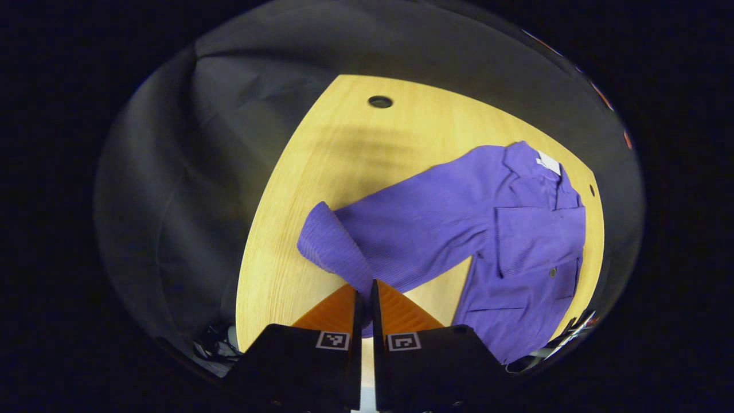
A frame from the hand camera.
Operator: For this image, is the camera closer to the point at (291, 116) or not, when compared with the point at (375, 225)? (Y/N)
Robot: N
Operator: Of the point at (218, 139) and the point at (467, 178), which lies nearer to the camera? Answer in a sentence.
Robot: Weighing the point at (218, 139) against the point at (467, 178) for camera distance, the nearer is the point at (467, 178).
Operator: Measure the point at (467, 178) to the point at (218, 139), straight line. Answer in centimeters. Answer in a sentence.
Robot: The segment joining the point at (467, 178) and the point at (218, 139) has a length of 79.4 cm.
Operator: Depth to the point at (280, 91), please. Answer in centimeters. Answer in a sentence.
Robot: From where the picture was taken, the point at (280, 91) is about 43.0 cm away.
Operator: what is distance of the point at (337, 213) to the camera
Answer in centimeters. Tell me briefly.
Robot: The point at (337, 213) is at a depth of 24.9 cm.
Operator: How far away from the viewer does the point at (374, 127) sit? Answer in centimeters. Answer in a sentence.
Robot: The point at (374, 127) has a depth from the camera of 30.7 cm.
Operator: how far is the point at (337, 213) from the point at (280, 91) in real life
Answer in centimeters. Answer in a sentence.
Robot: The distance from the point at (280, 91) to the point at (337, 213) is 54.2 cm.
